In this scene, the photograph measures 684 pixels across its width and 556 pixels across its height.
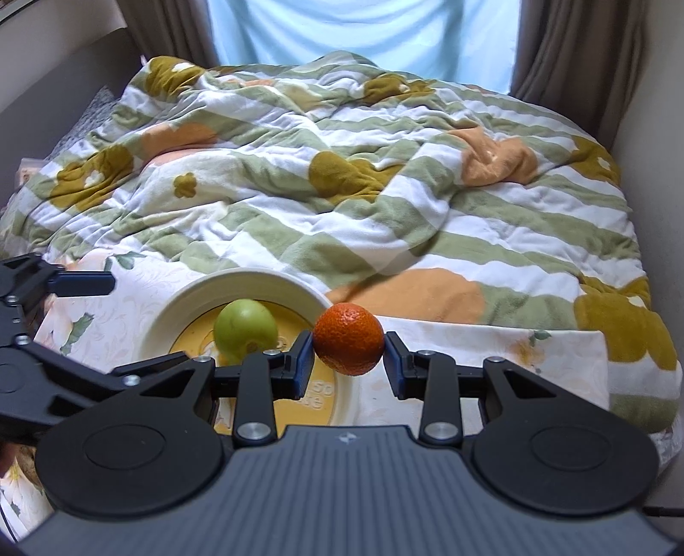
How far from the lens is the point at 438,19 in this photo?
913 millimetres

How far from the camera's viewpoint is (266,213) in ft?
2.009

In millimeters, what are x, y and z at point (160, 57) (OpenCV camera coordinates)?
(-653, -724, 808)

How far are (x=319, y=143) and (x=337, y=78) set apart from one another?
0.397 m

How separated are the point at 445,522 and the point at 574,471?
26 millimetres

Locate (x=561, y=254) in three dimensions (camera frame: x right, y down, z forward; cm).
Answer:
(40.3, -1.6, 50.0)

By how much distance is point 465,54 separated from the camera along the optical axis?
99.7 cm

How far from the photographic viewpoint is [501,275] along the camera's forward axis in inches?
18.02

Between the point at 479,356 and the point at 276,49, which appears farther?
the point at 276,49

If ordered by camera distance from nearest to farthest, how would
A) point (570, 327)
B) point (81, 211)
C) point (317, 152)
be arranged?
1. point (570, 327)
2. point (317, 152)
3. point (81, 211)

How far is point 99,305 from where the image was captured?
29.7cm

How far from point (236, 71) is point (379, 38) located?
581 millimetres

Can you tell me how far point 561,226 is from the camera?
53.9 centimetres

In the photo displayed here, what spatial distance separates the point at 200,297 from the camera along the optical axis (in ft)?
0.884

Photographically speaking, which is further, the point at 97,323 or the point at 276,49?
the point at 276,49

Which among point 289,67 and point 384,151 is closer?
point 384,151

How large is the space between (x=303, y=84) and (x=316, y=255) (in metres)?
0.643

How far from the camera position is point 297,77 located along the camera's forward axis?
924 millimetres

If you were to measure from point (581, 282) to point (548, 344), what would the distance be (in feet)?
0.979

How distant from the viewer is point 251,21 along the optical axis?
107.4cm

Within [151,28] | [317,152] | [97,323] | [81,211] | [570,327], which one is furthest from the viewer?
[151,28]

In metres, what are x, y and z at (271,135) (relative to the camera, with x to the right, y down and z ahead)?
(-0.182, -0.311, 0.725)

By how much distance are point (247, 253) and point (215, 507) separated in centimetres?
51.7
